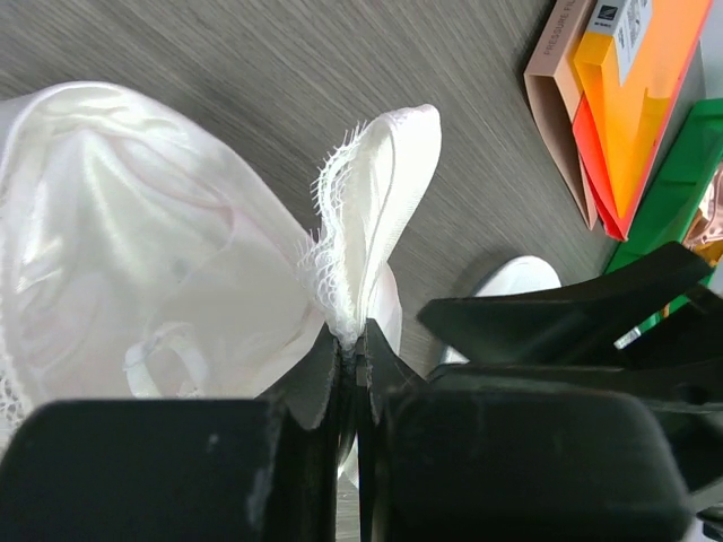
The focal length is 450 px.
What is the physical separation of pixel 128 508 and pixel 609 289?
0.199m

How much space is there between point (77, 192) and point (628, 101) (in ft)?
1.351

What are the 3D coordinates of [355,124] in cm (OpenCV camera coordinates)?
(-0.4, -7.8, 23.4)

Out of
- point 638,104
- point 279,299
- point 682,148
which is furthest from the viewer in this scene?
point 682,148

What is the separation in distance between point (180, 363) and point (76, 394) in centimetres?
4.0

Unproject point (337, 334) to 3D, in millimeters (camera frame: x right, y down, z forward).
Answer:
(-7, 17, 123)

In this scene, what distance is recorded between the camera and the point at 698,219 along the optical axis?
0.542 metres

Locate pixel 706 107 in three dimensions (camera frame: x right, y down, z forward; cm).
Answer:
(47.2, -22.7, 60.1)

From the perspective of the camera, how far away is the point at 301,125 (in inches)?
8.35

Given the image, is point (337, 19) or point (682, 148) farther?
point (682, 148)

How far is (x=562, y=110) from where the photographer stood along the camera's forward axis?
1.187 ft

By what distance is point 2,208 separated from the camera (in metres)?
0.139

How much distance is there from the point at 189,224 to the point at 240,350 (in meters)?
0.064

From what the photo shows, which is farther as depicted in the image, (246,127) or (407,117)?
(246,127)

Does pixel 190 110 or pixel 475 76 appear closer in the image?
pixel 190 110

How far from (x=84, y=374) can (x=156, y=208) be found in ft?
0.229

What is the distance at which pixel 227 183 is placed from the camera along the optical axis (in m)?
0.185

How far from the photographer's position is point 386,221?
0.138 metres

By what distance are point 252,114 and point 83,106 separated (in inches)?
2.65

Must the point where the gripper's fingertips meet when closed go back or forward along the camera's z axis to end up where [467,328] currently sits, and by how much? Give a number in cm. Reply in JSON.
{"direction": "forward", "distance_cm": 4.5}

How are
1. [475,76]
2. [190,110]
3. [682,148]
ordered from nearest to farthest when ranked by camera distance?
[190,110] → [475,76] → [682,148]

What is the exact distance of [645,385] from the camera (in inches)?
5.38

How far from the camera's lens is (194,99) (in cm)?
17.7

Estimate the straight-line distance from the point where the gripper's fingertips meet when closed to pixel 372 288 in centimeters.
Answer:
2.1

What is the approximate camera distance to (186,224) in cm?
18.1

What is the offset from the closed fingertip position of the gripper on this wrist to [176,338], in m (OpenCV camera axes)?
(-0.077, 0.010, 0.041)

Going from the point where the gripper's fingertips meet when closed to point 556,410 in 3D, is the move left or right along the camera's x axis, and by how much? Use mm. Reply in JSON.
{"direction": "right", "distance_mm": 18}
